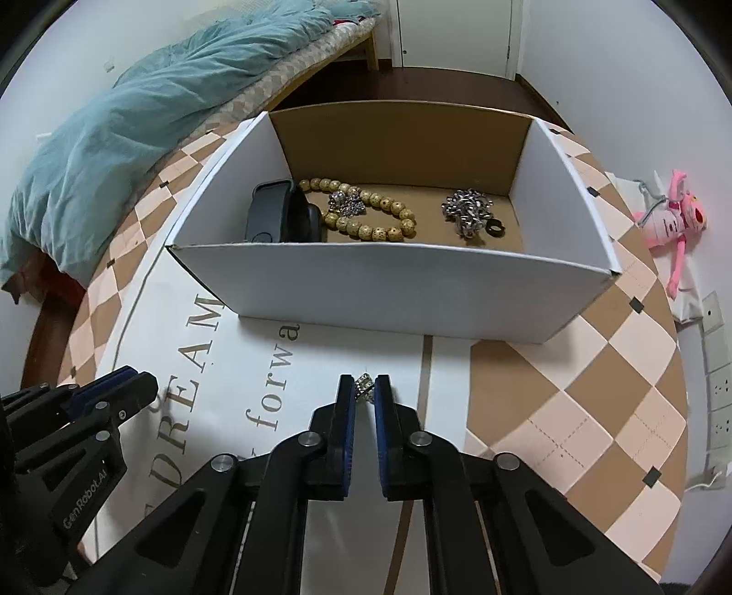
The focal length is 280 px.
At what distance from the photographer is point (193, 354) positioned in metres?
0.152

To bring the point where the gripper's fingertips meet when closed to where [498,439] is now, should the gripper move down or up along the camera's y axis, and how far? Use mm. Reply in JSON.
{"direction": "down", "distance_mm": 25}

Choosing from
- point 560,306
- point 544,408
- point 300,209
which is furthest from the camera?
point 300,209

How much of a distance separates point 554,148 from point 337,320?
149 mm

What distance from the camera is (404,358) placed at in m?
0.139

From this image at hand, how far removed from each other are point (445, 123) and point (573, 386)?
0.171 metres

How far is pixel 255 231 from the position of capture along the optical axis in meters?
0.119

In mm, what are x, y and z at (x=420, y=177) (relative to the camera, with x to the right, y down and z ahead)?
(40, -95, 183)

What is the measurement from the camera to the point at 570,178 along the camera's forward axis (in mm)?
94

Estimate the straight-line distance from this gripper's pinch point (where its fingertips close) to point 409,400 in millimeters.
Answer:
21

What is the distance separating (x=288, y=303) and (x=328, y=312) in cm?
1.9

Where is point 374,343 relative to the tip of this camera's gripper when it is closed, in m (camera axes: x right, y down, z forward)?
(0.004, -0.020, 0.015)

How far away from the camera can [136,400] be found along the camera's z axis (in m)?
0.110

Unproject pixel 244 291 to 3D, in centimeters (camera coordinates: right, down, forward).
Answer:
(-5.6, -0.9, 12.5)

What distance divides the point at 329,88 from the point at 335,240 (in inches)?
71.91

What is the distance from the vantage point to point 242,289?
123 mm

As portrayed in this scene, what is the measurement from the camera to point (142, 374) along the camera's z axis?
0.402 ft

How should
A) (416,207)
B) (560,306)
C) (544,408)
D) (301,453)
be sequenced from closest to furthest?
(301,453) → (560,306) → (544,408) → (416,207)

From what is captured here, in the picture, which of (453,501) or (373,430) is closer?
(453,501)

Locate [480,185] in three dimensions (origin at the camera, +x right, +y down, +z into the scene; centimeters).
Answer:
(8.4, -9.1, 17.8)

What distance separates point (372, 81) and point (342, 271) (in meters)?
1.948

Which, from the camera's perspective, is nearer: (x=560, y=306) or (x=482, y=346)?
(x=560, y=306)

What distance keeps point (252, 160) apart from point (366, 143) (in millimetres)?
75

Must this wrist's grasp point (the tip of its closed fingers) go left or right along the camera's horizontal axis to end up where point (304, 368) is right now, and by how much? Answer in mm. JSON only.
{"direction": "left", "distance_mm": 32}

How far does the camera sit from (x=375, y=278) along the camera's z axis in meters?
0.099

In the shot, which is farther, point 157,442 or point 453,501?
point 157,442

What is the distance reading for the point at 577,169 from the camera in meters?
0.198
